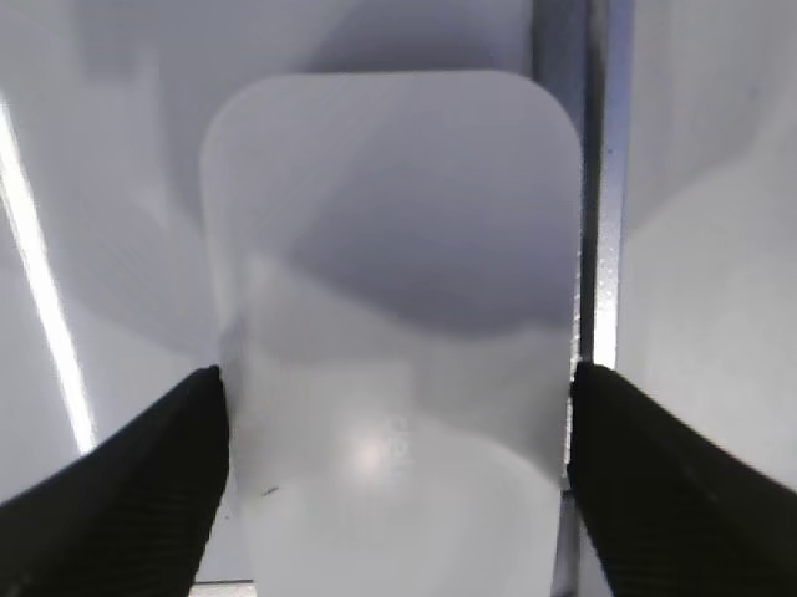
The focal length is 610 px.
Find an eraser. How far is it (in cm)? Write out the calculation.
Location: (392, 323)
Opposite edges: (221, 333), (572, 333)
Span in the image = 572 - 221 = 351 px
Real span ≈ 6.2 cm
Depth = focal length · real span / span in the image = 610 · 6.2 / 351 = 10.8 cm
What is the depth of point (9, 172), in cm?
13.7
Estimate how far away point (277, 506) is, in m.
0.118
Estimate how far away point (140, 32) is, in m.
0.125
